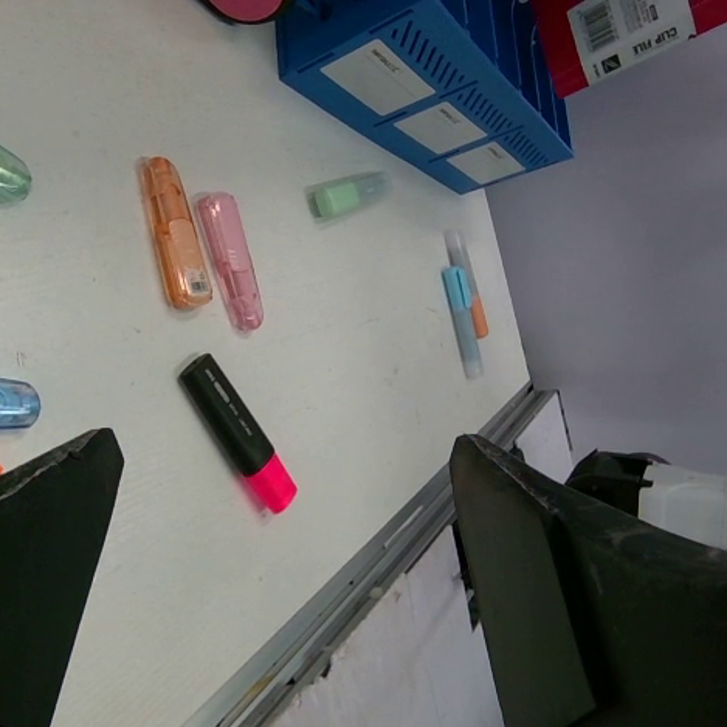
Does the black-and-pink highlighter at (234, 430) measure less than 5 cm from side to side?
Yes
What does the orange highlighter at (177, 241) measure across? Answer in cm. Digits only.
2.3
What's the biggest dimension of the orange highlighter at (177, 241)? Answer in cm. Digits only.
8.6
